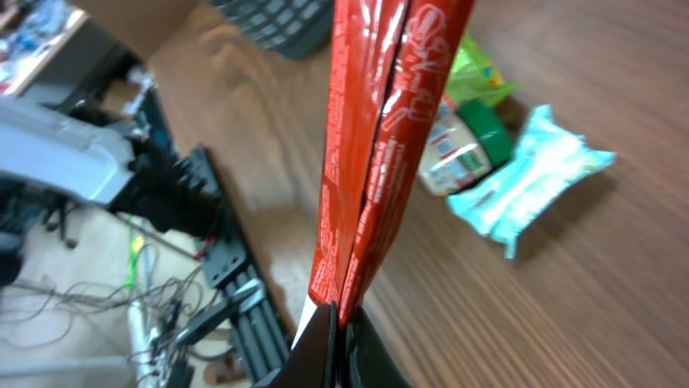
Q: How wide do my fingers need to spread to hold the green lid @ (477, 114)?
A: 0.9 inches
